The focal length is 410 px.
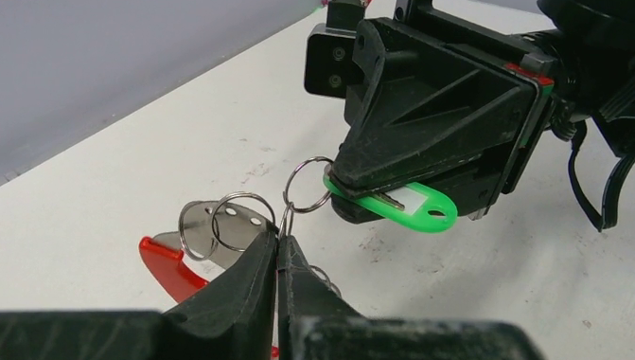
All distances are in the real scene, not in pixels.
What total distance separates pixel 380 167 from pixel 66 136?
1.625 feet

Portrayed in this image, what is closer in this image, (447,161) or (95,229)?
(447,161)

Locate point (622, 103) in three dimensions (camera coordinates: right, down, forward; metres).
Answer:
(0.161, -0.040, 0.227)

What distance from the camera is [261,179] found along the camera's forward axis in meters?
0.410

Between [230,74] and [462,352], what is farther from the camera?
[230,74]

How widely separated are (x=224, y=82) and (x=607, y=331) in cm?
47.9

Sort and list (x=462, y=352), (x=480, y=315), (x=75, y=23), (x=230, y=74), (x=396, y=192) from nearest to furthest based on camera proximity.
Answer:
(x=462, y=352)
(x=396, y=192)
(x=480, y=315)
(x=75, y=23)
(x=230, y=74)

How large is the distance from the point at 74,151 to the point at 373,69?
40.2cm

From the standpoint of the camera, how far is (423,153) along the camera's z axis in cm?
14.4

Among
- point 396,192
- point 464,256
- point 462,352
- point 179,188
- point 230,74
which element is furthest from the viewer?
point 230,74

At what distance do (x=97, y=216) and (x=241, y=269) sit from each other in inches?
13.30

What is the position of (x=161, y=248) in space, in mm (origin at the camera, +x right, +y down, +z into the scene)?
(-67, 29, 170)

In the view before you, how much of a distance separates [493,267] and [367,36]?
0.219 m

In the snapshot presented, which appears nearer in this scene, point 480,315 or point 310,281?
point 310,281

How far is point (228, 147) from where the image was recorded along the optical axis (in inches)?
17.67

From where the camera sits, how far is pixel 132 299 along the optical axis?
31.5cm

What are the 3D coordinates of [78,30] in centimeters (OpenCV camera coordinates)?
(-28.2, -17.5, 46.7)

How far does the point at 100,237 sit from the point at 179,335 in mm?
375

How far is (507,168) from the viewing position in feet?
0.603

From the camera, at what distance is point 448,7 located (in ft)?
2.307

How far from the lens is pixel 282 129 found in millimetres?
470

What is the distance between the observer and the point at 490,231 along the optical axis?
35.6cm

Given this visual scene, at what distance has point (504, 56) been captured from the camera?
0.184 metres
